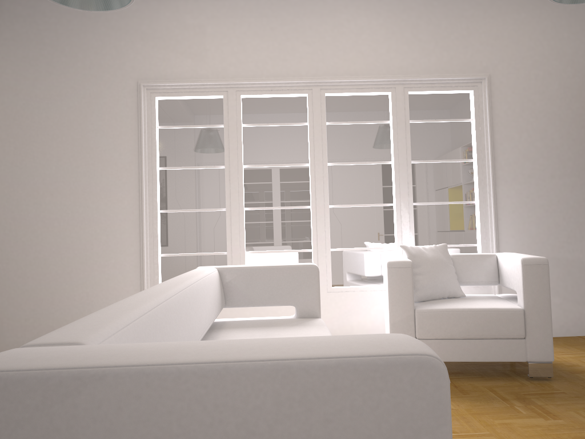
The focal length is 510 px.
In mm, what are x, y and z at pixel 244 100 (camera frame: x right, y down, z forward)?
(-456, -1036, 4838)

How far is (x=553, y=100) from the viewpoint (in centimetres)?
489

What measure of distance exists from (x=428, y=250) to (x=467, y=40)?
2.21 meters

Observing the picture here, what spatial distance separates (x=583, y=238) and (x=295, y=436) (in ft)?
16.0

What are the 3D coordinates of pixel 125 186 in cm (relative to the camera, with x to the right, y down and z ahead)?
(-155, -21, 471)

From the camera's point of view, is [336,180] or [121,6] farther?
[336,180]

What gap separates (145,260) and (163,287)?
2.81m

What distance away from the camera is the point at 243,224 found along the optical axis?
4734mm

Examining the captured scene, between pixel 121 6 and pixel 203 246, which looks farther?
pixel 203 246

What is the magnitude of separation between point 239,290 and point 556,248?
10.7 feet

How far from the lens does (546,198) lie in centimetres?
484

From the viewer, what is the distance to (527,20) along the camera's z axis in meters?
4.93

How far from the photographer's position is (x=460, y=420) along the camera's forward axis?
9.11 ft

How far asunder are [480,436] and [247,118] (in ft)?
11.0

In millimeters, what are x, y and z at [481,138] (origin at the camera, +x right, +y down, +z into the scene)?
(1814, -678, 4851)

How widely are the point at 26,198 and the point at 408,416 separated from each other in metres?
4.69

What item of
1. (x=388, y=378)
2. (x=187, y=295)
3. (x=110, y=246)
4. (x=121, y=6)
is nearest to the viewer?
(x=388, y=378)

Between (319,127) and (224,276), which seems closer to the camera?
(224,276)

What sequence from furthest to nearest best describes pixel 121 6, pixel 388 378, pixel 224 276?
1. pixel 224 276
2. pixel 121 6
3. pixel 388 378

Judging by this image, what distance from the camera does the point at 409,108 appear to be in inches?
192

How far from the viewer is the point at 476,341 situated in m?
3.50

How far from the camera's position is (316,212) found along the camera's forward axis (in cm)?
476

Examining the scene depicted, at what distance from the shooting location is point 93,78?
475 cm
